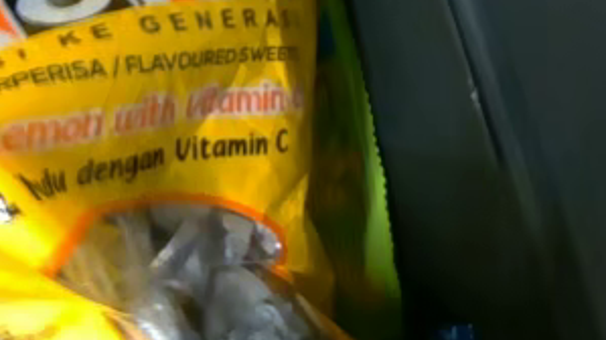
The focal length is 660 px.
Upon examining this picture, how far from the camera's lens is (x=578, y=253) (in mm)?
120

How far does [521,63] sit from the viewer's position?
0.379ft

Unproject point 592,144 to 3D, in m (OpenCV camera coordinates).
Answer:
(0.055, -0.005, 0.126)

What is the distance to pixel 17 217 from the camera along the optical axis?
93 mm

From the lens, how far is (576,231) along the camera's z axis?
12.0 centimetres

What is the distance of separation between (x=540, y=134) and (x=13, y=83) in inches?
3.41

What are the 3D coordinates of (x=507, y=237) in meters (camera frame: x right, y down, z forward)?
(0.036, 0.012, 0.118)

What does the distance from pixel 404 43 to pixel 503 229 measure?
0.04 m

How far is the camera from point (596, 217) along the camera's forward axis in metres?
0.12

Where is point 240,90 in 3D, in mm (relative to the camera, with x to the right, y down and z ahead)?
(-10, -13, 106)

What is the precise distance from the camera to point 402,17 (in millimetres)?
120

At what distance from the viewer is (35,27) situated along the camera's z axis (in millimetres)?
93

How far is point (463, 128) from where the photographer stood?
0.12 metres

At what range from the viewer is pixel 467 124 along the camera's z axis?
4.58 inches
